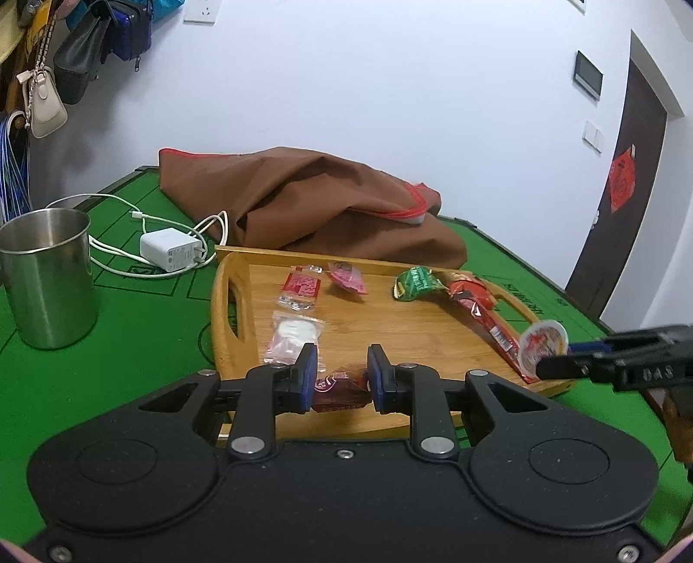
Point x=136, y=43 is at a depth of 0.403m.
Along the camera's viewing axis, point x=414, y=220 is 0.444m out.
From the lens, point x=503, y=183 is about 0.997m away.
